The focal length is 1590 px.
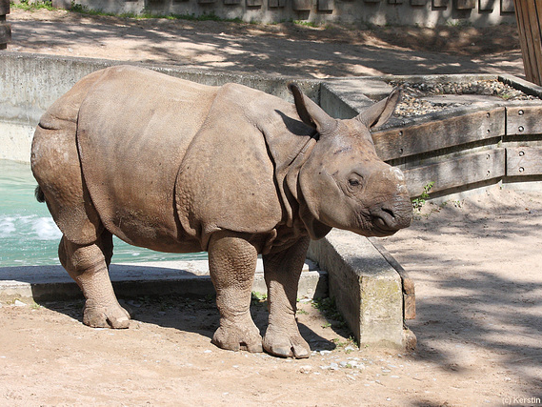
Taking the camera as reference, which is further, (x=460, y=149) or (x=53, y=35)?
(x=53, y=35)

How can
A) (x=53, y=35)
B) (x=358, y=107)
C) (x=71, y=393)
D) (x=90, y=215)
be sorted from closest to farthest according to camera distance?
1. (x=71, y=393)
2. (x=90, y=215)
3. (x=358, y=107)
4. (x=53, y=35)

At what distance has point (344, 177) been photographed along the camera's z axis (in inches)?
351

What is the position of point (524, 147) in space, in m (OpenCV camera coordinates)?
(2.97, -0.66, 18.66)

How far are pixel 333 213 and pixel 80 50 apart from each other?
23043mm

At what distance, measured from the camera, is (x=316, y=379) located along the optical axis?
9.33 meters

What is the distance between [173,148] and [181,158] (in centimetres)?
10

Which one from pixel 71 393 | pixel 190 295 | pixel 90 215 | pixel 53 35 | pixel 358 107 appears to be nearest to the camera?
pixel 71 393

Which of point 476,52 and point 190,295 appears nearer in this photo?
point 190,295

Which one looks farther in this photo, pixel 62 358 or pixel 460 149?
pixel 460 149

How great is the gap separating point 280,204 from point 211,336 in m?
1.76

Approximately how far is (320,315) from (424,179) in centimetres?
572

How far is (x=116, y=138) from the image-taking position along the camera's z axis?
9990mm

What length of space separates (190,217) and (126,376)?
3.75 feet

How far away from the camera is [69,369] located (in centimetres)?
913

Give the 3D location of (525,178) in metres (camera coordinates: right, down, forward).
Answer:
(3.03, -0.30, 18.95)

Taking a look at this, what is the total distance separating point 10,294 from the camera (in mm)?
11761

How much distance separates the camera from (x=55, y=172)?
10.3 metres

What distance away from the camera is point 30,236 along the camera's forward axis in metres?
17.5

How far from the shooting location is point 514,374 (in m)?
9.74

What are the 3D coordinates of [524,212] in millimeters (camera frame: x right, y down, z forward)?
(2886, 98, 18109)

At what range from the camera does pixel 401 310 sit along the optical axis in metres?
10.3

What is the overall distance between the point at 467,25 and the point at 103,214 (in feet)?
99.1
